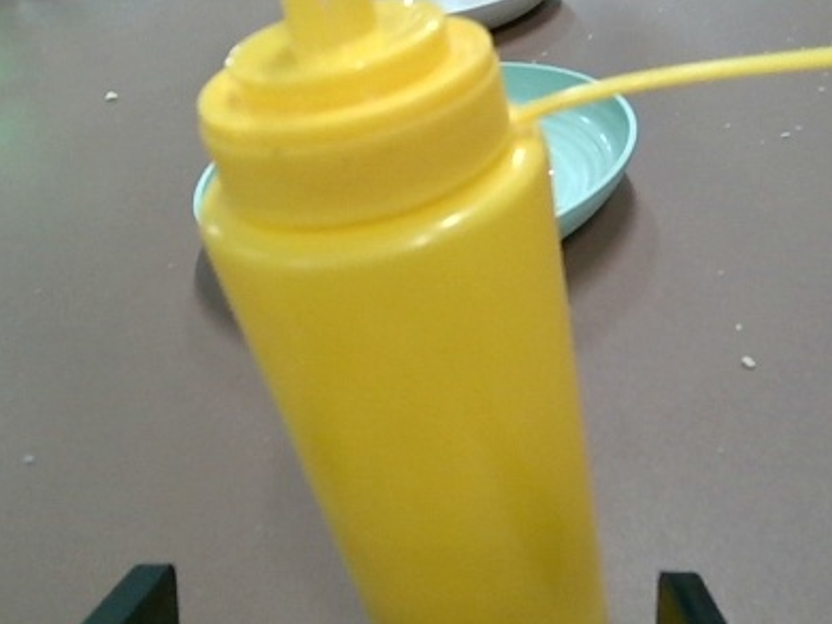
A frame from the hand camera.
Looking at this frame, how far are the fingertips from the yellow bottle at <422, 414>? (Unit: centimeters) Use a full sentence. Distance from the claw tips to the yellow bottle at <422, 414> is estimated at 7.2 cm.
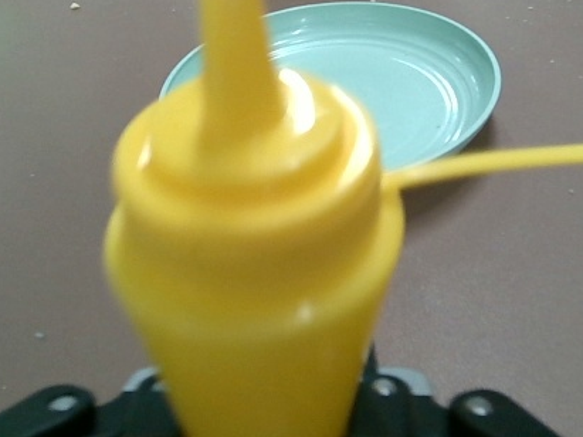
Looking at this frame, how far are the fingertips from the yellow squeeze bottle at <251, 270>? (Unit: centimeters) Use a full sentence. Distance from the claw tips to the yellow squeeze bottle at <251, 270> is estimated at 11.4 cm.
